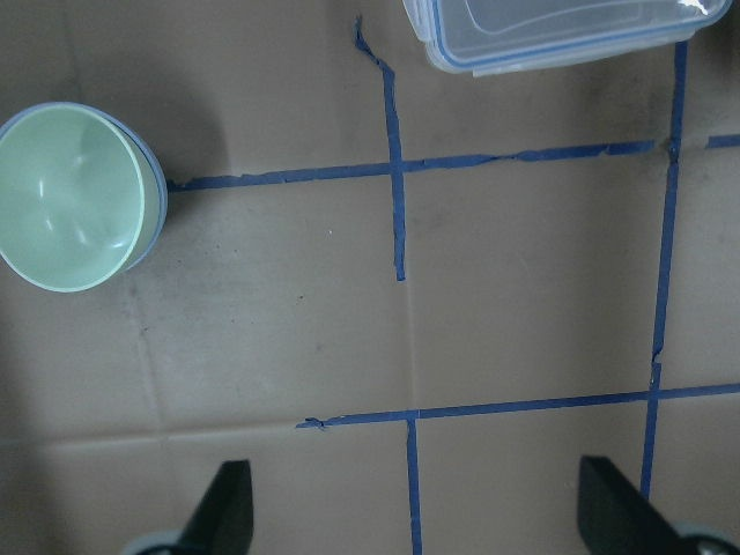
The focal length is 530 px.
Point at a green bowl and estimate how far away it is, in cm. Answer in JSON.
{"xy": [83, 193], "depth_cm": 44.7}
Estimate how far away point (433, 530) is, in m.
0.563
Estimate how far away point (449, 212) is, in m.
0.467
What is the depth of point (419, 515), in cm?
55.7
